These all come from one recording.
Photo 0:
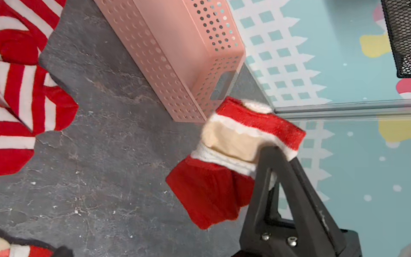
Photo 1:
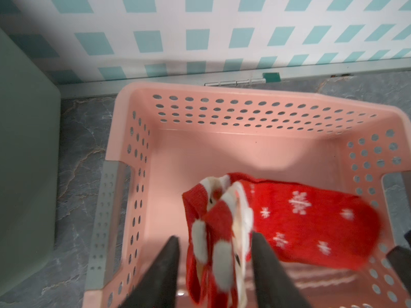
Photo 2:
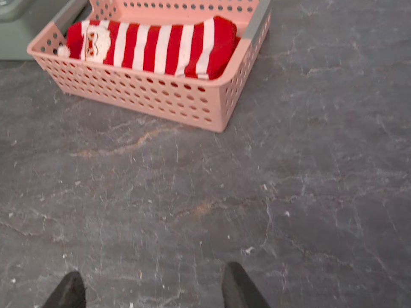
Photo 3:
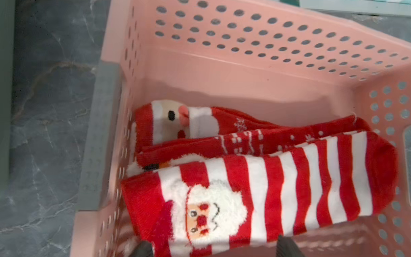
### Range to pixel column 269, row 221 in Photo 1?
0.202 metres.

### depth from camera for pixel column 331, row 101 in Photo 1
0.167 metres.

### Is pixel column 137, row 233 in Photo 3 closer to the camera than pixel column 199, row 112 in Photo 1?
Yes.

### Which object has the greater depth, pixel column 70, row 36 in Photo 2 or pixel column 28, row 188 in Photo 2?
Pixel column 70, row 36 in Photo 2.

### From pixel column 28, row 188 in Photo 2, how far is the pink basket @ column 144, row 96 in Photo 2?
0.186 metres.

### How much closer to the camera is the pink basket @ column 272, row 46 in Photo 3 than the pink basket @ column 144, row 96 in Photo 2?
0.117 metres.

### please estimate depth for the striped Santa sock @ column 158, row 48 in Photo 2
0.366 metres.

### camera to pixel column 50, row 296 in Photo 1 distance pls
0.183 metres.

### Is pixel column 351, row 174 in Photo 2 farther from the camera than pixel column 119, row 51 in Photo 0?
No.

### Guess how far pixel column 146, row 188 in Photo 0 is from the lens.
0.481 metres.

